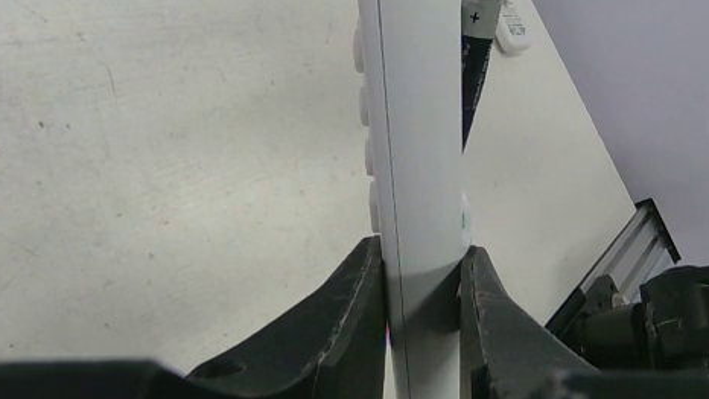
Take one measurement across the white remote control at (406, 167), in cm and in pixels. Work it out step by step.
Real span ≈ 1.8 cm
Edge pixels: (368, 167), (460, 167)
Apparent span = 460 - 368 = 92 px
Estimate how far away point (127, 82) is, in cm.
31.9
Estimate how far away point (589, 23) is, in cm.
75.8
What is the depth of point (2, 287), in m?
0.25
